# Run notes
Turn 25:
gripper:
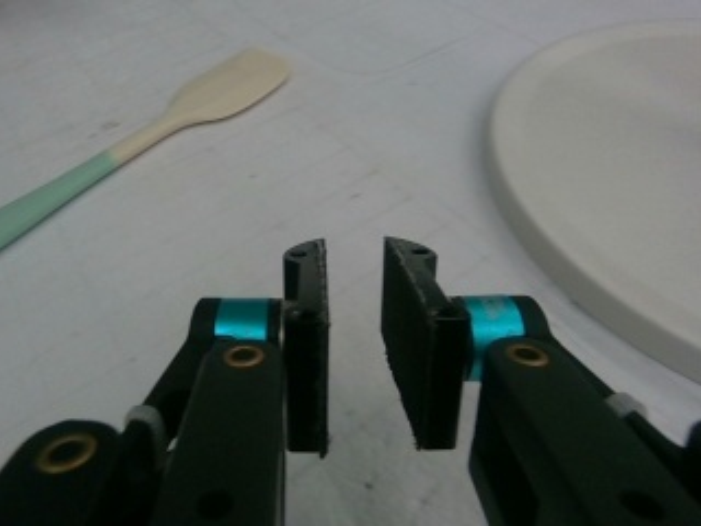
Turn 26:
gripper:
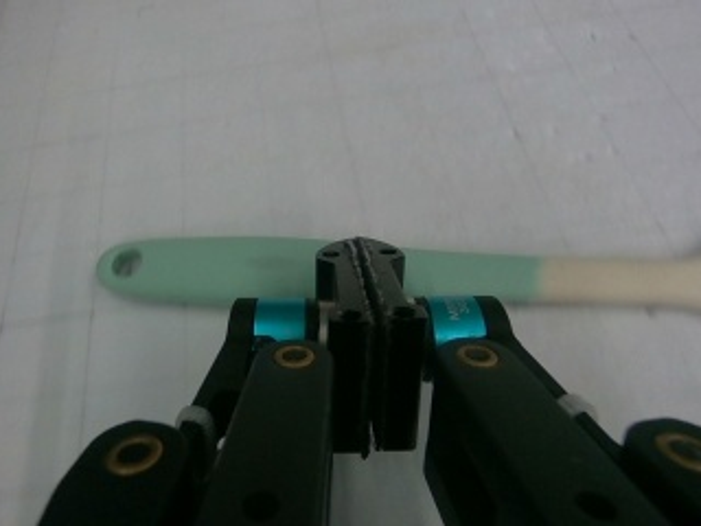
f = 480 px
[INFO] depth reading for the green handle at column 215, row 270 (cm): 10.8
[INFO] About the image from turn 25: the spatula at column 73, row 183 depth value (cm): 18.9
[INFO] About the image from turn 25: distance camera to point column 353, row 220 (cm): 18.0
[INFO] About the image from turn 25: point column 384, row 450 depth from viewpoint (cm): 12.7
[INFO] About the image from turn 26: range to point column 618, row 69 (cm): 14.9
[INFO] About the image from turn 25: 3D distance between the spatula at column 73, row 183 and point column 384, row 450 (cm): 16.2
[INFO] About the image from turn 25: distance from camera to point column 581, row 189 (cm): 17.1
